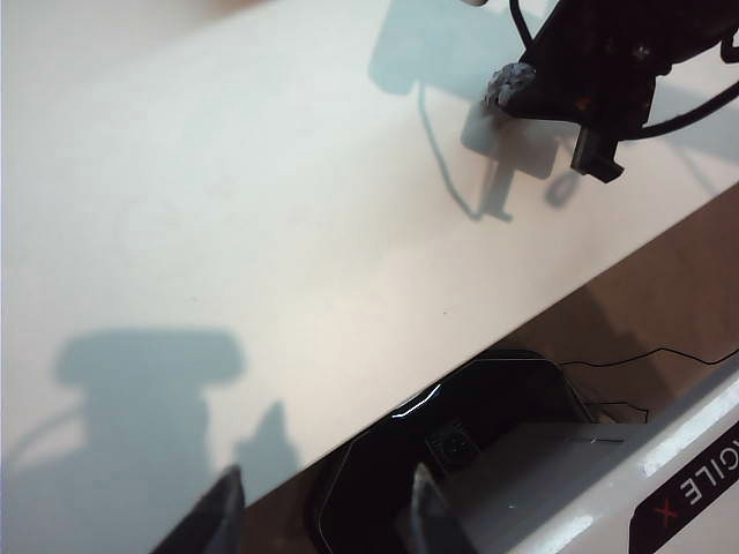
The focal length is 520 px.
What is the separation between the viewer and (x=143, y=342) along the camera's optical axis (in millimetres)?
283

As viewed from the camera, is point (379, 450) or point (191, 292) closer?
point (191, 292)

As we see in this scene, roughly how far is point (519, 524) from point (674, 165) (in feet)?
0.859

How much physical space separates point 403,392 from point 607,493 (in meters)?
0.138

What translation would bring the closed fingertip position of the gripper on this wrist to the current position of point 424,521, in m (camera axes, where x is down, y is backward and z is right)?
(0.000, 0.013, 0.016)

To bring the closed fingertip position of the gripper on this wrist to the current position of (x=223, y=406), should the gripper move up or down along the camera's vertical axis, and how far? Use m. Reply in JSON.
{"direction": "down", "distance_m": 0.032}

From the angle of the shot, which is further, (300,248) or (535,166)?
(535,166)

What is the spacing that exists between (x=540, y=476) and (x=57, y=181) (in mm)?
563

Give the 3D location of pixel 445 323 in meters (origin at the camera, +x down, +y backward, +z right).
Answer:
(0.027, -0.316, 0.040)

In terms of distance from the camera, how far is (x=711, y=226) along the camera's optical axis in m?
1.205

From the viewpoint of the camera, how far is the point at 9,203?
0.282m

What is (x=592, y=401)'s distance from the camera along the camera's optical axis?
3.555ft

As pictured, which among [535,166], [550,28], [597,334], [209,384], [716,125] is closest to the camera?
[550,28]

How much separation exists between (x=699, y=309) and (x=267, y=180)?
115.9 centimetres

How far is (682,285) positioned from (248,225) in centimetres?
114.2

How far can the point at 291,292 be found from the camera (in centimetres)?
30.2

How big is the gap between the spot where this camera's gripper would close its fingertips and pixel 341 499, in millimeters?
885

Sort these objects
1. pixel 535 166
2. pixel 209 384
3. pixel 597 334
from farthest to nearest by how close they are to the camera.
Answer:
pixel 597 334
pixel 535 166
pixel 209 384

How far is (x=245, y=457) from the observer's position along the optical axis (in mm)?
283

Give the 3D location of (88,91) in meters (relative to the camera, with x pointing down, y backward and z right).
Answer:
(-0.106, -0.300, -0.165)

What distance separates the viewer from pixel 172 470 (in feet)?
0.904

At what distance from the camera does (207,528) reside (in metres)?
0.080

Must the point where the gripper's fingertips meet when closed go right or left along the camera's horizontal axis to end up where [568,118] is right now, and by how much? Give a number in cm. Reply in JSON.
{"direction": "right", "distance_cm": 10.6}

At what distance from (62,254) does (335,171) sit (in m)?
0.157

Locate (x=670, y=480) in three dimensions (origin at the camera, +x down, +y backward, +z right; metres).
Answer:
(0.123, -0.320, 0.177)

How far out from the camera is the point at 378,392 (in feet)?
0.991
